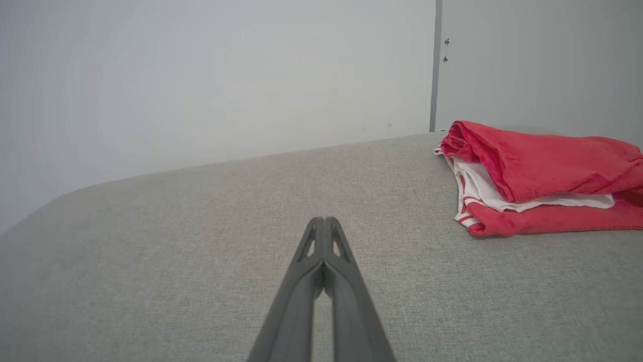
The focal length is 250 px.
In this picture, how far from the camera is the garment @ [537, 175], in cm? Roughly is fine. Approximately 22cm.
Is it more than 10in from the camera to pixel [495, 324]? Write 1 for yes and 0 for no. 0
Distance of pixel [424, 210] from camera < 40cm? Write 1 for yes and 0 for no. 1
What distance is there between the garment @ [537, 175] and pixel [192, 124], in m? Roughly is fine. approx 0.73m
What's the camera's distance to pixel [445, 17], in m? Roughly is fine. It's roughly 0.54m from the lens.
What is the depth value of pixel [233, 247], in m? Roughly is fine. It's 0.27m away.
